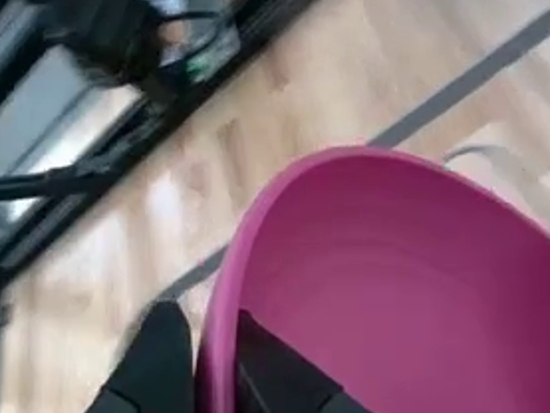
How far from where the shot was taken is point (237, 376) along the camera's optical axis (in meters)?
0.083

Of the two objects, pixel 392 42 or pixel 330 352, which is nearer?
pixel 330 352

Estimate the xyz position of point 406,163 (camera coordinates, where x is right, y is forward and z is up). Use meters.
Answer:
(0.030, 0.161, 0.010)

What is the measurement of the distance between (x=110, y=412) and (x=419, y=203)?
0.378 feet

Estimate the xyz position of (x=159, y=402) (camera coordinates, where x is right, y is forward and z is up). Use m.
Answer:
(-0.013, 0.069, -0.021)

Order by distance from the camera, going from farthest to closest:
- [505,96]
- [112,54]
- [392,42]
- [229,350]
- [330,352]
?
[112,54]
[392,42]
[505,96]
[330,352]
[229,350]

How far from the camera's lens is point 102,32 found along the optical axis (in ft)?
1.853

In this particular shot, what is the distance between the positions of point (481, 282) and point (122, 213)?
1.721ft

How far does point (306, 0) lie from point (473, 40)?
18.4 cm

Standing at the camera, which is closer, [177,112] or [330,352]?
[330,352]

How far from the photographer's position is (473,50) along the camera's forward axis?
0.439 m

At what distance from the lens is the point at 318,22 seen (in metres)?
0.563

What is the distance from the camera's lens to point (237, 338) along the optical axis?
0.300ft

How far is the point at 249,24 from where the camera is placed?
60.9 centimetres

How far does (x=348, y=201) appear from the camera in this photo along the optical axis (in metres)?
0.154

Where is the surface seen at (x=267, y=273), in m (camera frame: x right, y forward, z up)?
(-0.002, 0.135, -0.014)

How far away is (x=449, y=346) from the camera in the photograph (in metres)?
0.169

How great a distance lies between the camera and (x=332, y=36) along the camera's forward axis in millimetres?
543

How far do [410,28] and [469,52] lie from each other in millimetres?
61

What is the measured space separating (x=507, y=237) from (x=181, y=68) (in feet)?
1.645

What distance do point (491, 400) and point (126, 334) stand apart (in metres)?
0.439

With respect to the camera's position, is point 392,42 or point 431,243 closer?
point 431,243

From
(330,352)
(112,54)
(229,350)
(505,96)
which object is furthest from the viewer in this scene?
(112,54)
